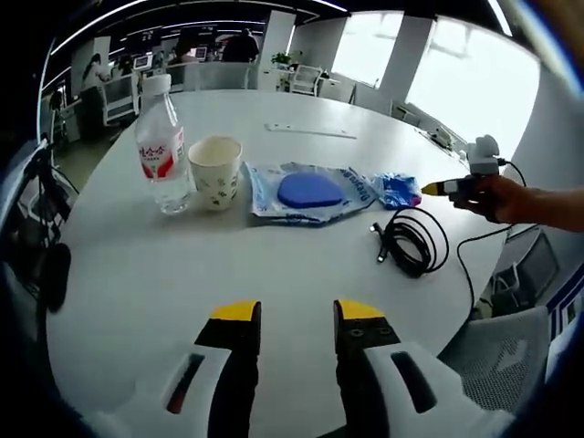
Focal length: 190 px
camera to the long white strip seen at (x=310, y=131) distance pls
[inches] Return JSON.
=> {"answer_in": 20.1}
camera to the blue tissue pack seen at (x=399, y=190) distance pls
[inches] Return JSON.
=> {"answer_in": 14.7}
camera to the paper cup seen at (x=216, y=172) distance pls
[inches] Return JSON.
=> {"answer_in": 7.5}
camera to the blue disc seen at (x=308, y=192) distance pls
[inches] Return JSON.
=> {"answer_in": 11.6}
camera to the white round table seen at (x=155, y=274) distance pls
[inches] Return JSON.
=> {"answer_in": 6.4}
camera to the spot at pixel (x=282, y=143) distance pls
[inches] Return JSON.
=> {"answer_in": 16.5}
